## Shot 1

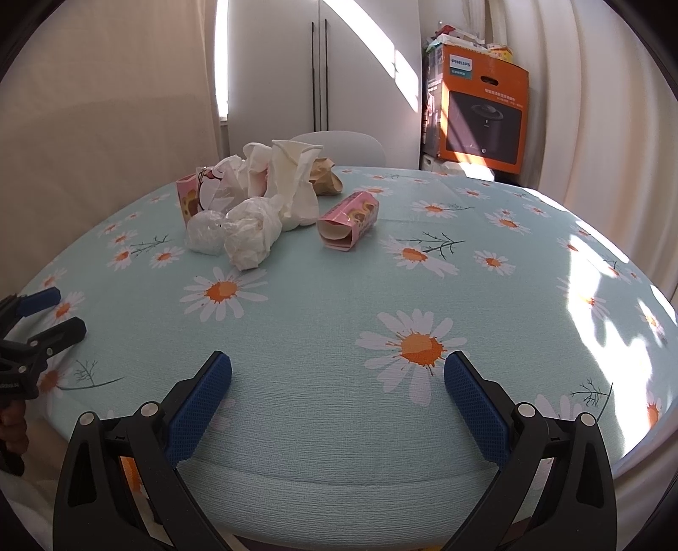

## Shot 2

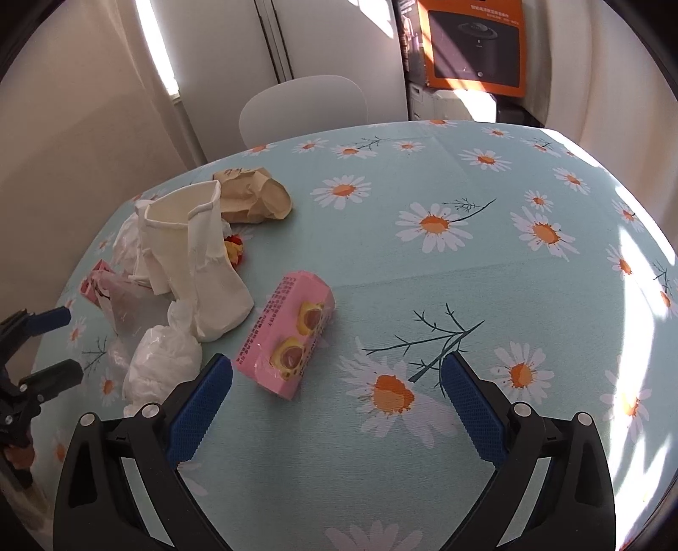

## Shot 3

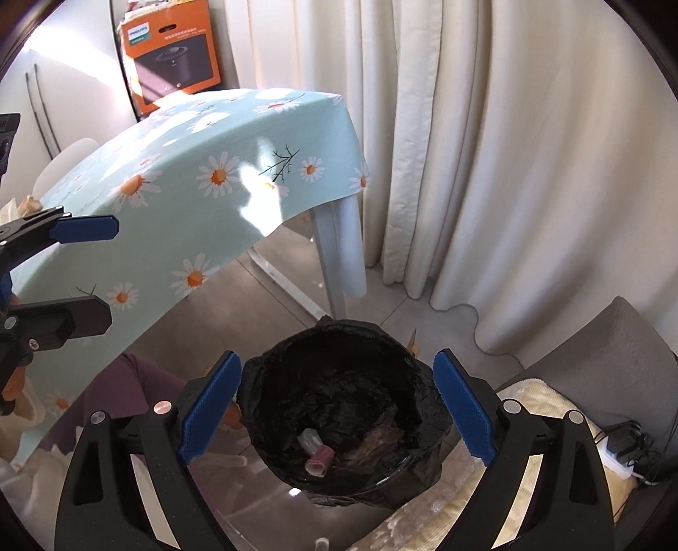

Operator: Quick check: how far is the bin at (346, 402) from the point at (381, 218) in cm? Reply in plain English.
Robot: Just about 61.1 cm.
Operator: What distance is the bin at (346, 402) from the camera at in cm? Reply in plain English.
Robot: 44.3 cm or so.
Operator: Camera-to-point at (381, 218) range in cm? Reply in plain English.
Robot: About 84.9 cm.
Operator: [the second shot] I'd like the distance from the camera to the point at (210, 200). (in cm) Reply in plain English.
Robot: About 14.6 cm from the camera.
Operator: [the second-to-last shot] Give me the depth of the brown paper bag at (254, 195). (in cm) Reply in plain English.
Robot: I'd say 20.6 cm.
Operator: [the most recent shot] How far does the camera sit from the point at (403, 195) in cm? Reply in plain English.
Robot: It's about 68.8 cm away.
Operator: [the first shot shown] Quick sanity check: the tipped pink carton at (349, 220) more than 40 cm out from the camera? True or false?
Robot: false
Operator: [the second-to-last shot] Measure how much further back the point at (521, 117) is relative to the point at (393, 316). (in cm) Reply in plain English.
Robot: My estimate is 56.5 cm.
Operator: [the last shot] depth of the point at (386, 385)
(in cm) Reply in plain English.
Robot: 43.6 cm.
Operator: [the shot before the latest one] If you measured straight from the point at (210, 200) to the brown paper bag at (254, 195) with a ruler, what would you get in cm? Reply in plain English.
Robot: It's about 6.5 cm.
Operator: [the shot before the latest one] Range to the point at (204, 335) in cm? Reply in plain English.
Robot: Around 14.6 cm.
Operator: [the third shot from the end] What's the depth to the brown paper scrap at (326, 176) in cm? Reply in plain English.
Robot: It's 31.2 cm away.
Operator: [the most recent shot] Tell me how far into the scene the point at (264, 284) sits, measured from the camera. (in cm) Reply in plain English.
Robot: About 102.7 cm.
